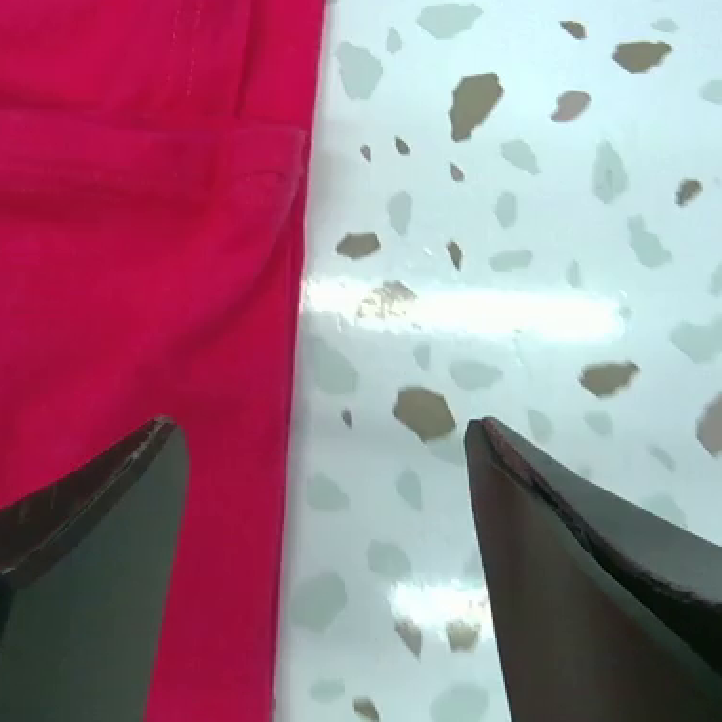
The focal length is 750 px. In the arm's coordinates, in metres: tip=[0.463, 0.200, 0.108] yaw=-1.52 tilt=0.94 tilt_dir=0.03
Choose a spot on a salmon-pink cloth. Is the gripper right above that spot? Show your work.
Salmon-pink cloth: at (12, 103)
Going straight down, the gripper lands at: (317, 420)
Error right in the picture: about -0.093 m
Error up in the picture: about 0.097 m
Picture right, in the arm's axes = (cos(yaw), sin(yaw)) = (cos(-1.52), sin(-1.52)) = (0.051, -0.999)
Picture up, in the arm's axes = (-sin(yaw), cos(yaw)) = (0.999, 0.051)
Move = error right * picture right + error up * picture up = -0.093 * (0.051, -0.999) + 0.097 * (0.999, 0.051) = (0.092, 0.098) m
Goal = tip + move = (0.463, 0.200) + (0.092, 0.098) = (0.555, 0.298) m
Distance to move = sqrt(0.092^2 + 0.098^2) = 0.134 m
Lined up (within 0.02 m)? 0.134 >= 0.02, so no
